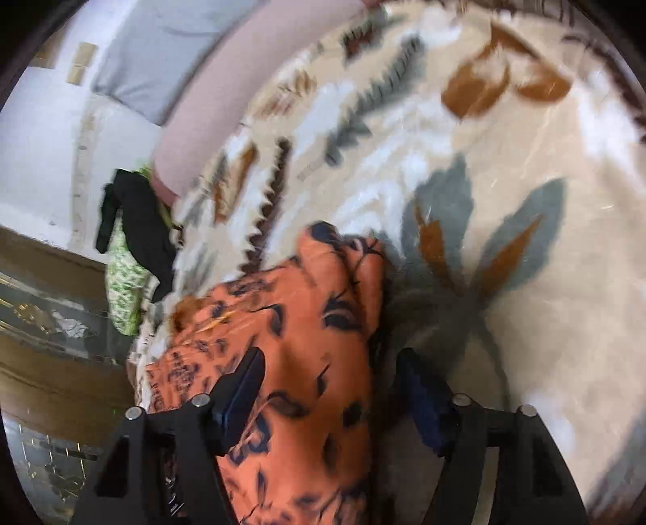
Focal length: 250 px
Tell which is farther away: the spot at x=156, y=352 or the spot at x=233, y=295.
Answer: That would be the spot at x=156, y=352.
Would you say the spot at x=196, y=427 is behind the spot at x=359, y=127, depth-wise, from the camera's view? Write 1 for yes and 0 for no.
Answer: 0
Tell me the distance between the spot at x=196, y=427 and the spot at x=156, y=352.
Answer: Roughly 54 centimeters in a straight line.
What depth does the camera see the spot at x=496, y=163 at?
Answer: Somewhere near 10 centimeters.
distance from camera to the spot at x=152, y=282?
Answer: That's 60 centimeters.
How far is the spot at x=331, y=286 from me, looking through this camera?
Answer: It's roughly 12 centimeters from the lens.
